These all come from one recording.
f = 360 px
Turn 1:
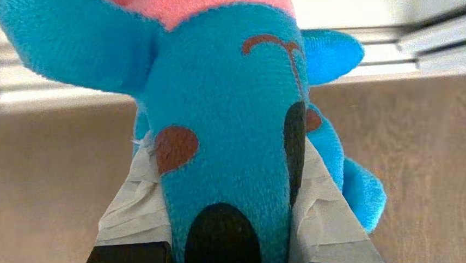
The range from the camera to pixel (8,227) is 60 cm.
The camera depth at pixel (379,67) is 74 cm.
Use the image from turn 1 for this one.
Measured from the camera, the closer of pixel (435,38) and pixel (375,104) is pixel (435,38).
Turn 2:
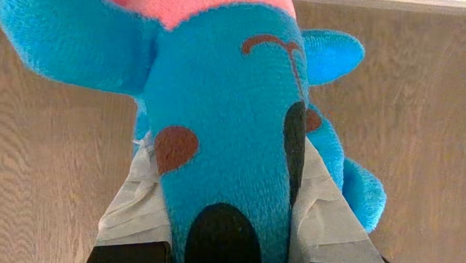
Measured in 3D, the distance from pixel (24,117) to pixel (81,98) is 11 cm.
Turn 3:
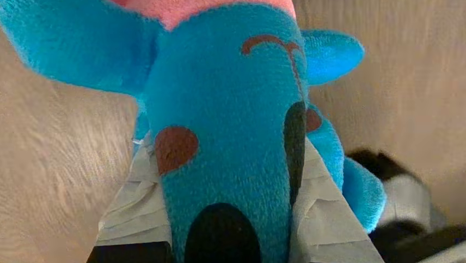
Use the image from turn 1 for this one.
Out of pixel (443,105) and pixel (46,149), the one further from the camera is pixel (443,105).
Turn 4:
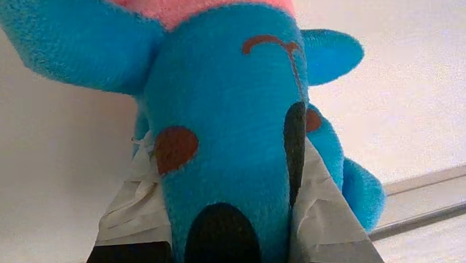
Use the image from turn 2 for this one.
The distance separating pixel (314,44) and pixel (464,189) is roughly 96 cm.
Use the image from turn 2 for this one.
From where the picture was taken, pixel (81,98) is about 66 cm away.
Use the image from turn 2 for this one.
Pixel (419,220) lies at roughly 90 cm from the camera.
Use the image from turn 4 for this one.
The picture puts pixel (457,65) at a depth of 35 cm.
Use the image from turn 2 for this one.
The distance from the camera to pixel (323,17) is 82 cm.
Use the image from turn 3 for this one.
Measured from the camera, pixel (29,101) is 53 cm away.
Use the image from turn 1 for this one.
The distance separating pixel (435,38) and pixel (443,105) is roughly 27 cm.
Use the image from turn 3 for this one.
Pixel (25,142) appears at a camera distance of 55 cm.
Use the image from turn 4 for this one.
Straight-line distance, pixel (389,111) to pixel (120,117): 22 cm.
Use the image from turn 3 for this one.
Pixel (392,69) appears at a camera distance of 78 cm.
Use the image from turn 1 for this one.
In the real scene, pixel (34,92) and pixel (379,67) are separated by 65 cm, point to point.
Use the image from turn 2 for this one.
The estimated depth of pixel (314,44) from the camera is 16 cm.
